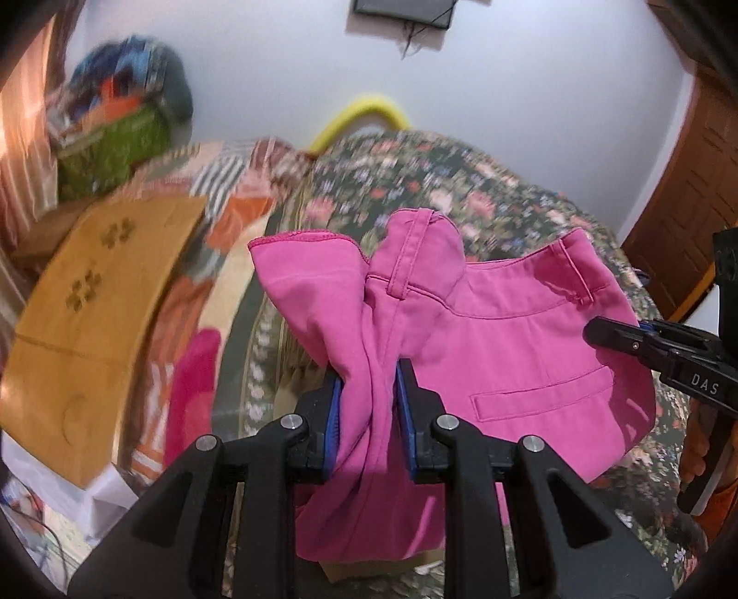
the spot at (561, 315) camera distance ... 6 inches
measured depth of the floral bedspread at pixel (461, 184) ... 17 inches
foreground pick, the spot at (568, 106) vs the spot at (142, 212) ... The spot at (142, 212)
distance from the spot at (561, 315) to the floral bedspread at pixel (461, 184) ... 14 inches
